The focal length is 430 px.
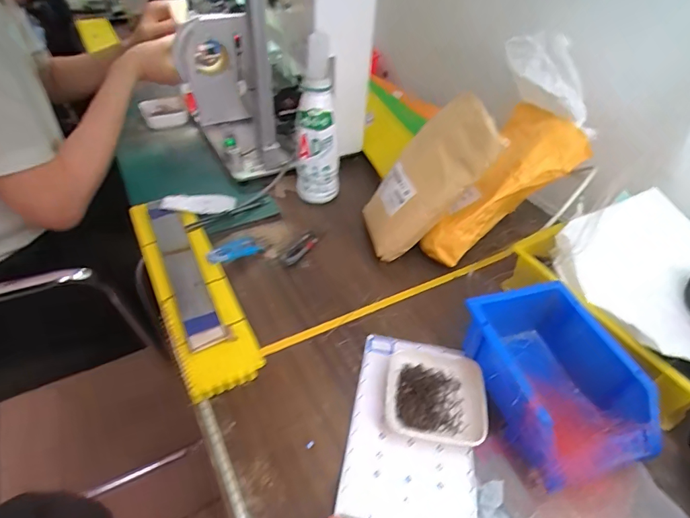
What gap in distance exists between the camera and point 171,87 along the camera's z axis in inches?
34.90

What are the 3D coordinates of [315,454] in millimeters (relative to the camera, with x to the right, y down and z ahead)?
(-28, 187, 412)

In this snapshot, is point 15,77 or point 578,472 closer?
point 578,472

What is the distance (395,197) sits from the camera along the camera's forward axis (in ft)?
1.96

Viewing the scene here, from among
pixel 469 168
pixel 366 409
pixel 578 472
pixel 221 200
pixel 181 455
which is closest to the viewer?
pixel 578 472

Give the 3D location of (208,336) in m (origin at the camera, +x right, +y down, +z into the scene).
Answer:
(-0.153, 0.086, 0.481)

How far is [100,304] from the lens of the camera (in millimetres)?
669

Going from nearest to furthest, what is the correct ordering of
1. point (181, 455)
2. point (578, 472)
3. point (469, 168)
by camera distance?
point (578, 472) < point (469, 168) < point (181, 455)

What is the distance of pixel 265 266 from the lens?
23.57 inches

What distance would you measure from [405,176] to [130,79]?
596 millimetres

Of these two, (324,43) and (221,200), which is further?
(221,200)

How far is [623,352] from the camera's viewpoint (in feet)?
1.35

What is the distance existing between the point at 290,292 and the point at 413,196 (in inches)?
8.21

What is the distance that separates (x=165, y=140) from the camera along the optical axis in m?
0.88

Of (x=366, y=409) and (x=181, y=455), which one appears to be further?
(x=181, y=455)

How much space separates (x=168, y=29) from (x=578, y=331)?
0.91 meters

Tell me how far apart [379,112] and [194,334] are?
503 mm

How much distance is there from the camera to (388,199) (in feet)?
2.00

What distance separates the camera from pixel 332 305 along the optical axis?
551 mm

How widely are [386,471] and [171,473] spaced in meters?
0.87

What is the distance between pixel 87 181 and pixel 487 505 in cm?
64.3

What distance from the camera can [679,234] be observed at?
19.77 inches

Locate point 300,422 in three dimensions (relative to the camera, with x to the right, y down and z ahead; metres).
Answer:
(-0.044, 0.164, 0.434)
